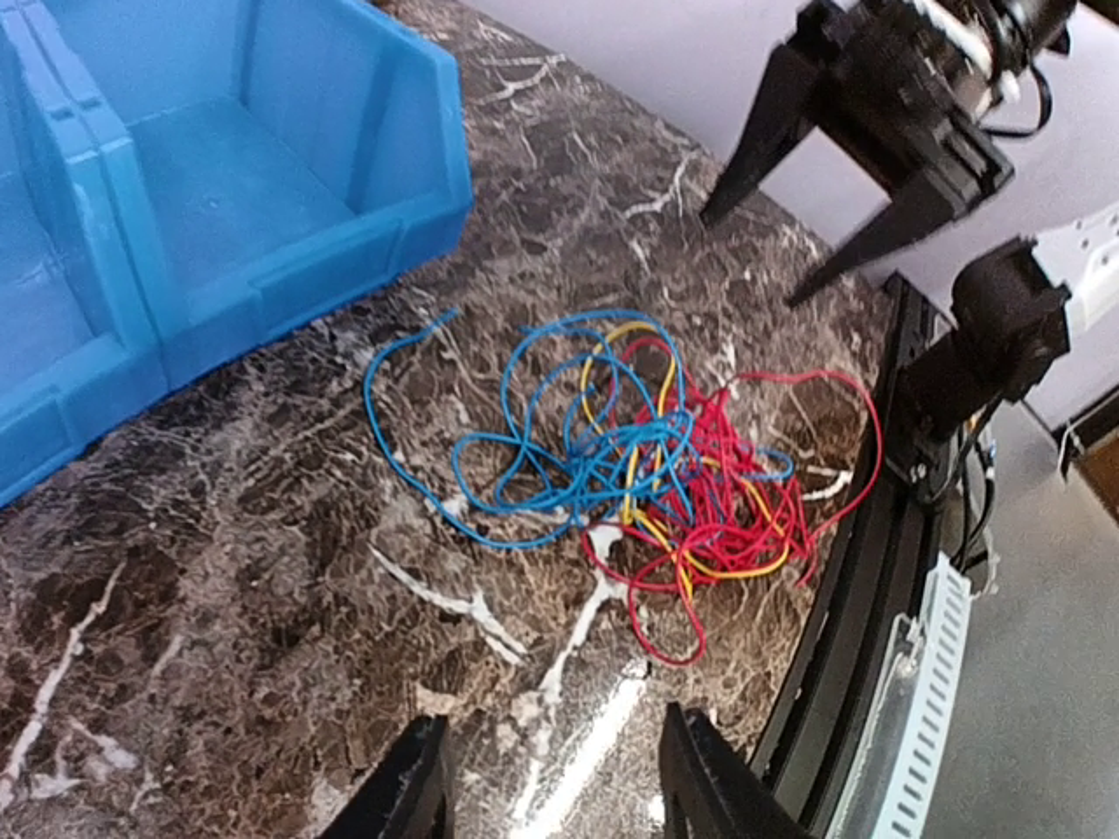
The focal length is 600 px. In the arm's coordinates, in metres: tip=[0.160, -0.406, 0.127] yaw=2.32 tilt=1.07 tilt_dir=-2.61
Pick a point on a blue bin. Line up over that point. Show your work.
Blue bin: at (277, 140)
Spot straight below the gripper: (434, 762)
Error right in the image ~ -0.137 m
Error up in the image ~ 0.316 m
Image right, in the arm's axes = (cos(yaw), sin(yaw)) = (cos(2.32), sin(2.32)) = (-0.681, 0.732)
Image up, in the arm's axes = (-sin(yaw), cos(yaw)) = (-0.732, -0.681)
Move = error right * image right + error up * image up = -0.137 * (-0.681, 0.732) + 0.316 * (-0.732, -0.681) = (-0.138, -0.315) m
Goal = tip + move = (0.160, -0.406) + (-0.138, -0.315) = (0.022, -0.721) m
Length of the move = sqrt((-0.138)**2 + (-0.315)**2) = 0.344 m
Already lined up (within 0.02 m)? 0.344 >= 0.02, so no
